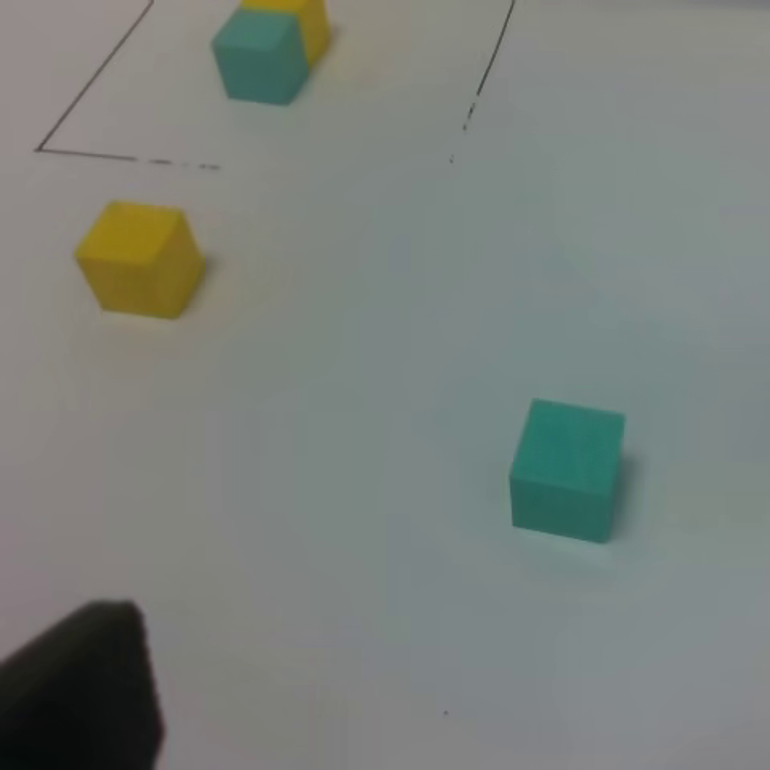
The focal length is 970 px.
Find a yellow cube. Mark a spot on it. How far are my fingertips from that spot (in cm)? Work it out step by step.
Where the fingertips would meet: at (536, 629), depth: about 12.0 cm
Yellow cube: at (140, 260), depth: about 47.9 cm
Ahead = object depth - fingertip depth = 47.9 - 12.0 = 35.9 cm
Right of the fingertips: about -18.6 cm
Down from the fingertips: about -9.1 cm
Total distance = sqrt(ahead^2 + right^2 + down^2) = sqrt(35.9^2 + (-18.6)^2 + (-9.1)^2) = 41.4 cm
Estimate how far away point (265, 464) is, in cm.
44.8
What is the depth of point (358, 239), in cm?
54.5
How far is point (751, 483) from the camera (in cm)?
43.3
